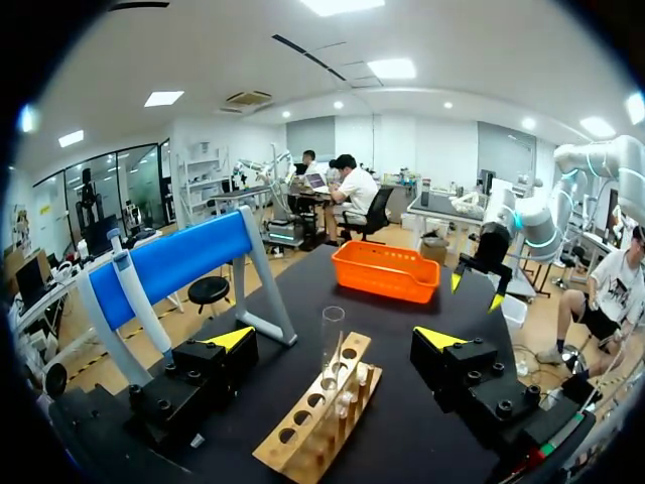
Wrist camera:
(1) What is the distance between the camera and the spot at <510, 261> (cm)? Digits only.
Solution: 177.2
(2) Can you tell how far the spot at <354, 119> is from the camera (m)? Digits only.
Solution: 4.822
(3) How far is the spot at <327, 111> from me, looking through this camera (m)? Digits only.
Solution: 4.566
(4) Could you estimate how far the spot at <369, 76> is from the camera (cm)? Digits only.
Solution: 252.0
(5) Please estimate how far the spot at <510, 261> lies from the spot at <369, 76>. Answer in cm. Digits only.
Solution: 330.9
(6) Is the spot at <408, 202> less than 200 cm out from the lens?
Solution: No.
